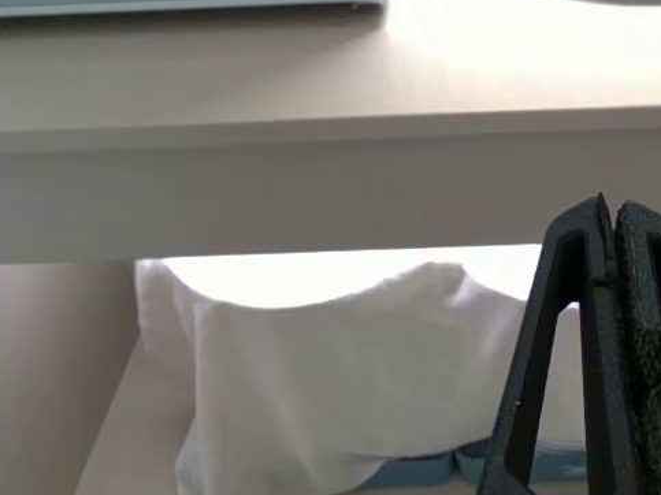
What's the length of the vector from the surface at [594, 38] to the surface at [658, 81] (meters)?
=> about 0.06 meters
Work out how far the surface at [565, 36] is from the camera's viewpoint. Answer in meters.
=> about 0.52 meters
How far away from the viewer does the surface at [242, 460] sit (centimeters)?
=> about 84 centimeters
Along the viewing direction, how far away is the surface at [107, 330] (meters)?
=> about 1.03 meters
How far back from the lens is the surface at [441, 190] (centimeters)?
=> about 51 centimeters
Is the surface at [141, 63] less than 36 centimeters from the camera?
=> nope
